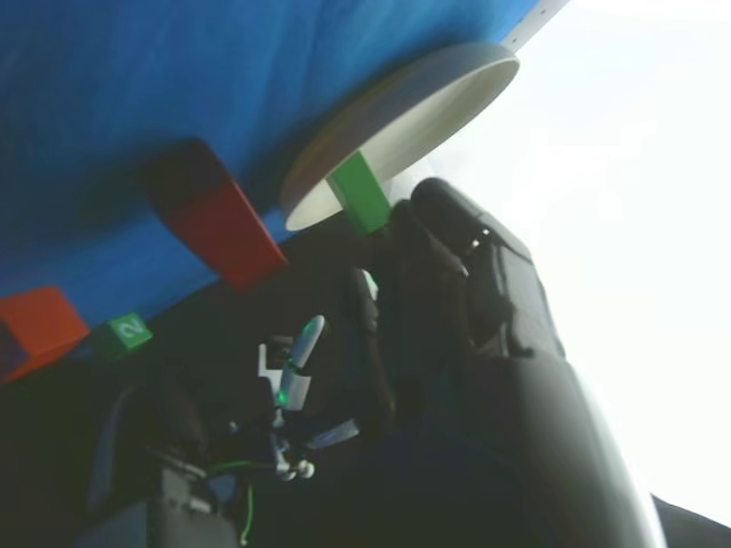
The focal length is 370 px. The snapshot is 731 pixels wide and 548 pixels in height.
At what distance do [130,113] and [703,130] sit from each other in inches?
16.50

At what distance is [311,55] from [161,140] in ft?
0.20

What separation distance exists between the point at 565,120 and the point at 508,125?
6.3 cm

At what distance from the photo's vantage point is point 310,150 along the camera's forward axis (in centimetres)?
20.4

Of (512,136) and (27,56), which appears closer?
(27,56)

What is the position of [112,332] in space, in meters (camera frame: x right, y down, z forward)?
(-0.231, 0.034, 0.310)

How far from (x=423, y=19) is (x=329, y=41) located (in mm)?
55

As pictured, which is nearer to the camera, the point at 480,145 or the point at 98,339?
the point at 98,339

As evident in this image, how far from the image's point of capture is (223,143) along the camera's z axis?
0.521ft

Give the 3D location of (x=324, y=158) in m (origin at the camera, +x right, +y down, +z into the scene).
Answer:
(-0.034, -0.069, 0.195)

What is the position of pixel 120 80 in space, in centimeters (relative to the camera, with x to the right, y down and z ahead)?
(-7.0, -5.5, 9.6)

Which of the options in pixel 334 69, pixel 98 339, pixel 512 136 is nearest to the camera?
pixel 334 69

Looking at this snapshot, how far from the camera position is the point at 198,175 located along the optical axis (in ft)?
0.47

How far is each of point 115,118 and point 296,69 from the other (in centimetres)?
6.3

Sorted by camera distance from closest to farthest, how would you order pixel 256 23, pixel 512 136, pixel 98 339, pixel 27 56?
1. pixel 27 56
2. pixel 256 23
3. pixel 98 339
4. pixel 512 136

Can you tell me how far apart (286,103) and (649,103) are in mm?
341

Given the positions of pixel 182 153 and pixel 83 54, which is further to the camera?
pixel 182 153

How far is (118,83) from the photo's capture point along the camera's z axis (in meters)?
0.10

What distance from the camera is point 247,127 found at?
6.21 inches

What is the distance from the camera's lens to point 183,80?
11.0 cm

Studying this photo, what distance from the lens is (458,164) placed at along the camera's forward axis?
50.7 cm

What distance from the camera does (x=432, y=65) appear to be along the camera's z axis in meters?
0.18

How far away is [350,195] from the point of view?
283mm
